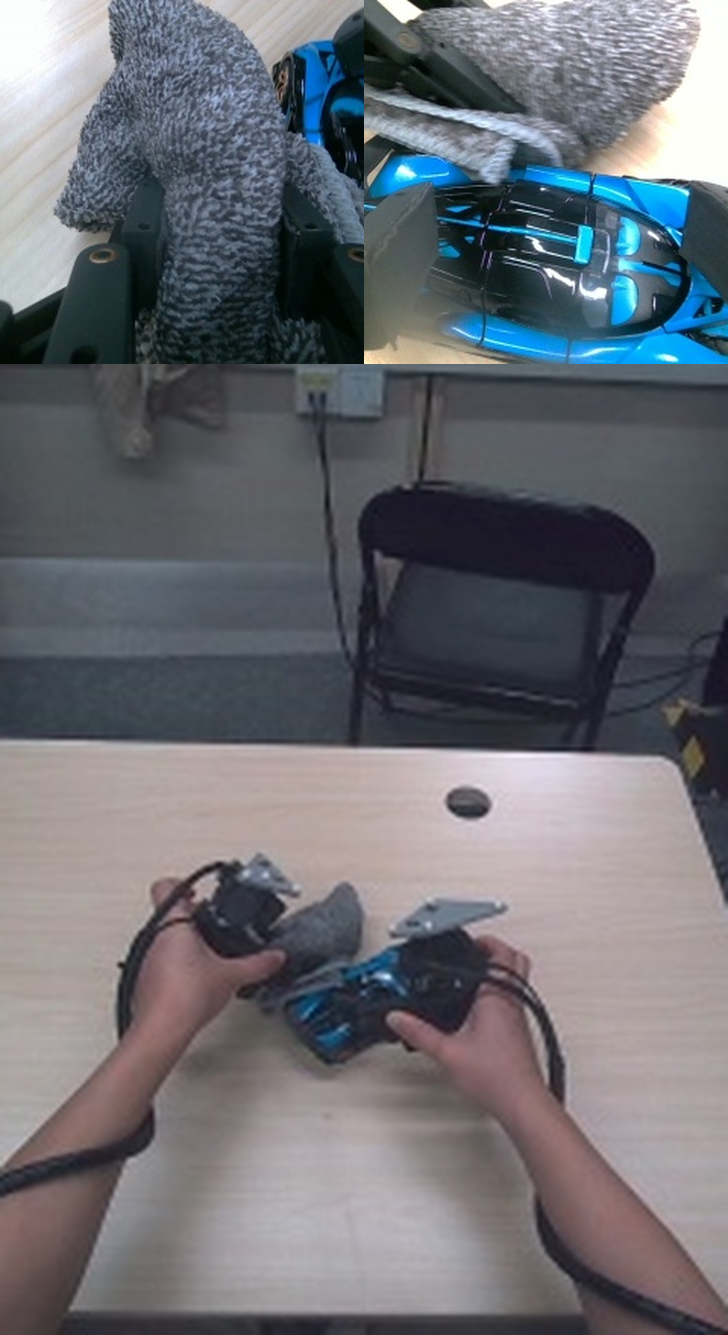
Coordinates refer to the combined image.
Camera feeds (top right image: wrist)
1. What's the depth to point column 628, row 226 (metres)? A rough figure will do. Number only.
0.11
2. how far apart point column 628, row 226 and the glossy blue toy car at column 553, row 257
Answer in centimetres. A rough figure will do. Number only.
3
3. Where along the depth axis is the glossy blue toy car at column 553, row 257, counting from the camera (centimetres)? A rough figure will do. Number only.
9
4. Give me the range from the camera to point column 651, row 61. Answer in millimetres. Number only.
107
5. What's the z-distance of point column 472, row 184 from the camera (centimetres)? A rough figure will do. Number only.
11
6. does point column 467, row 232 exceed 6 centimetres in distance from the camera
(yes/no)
Yes
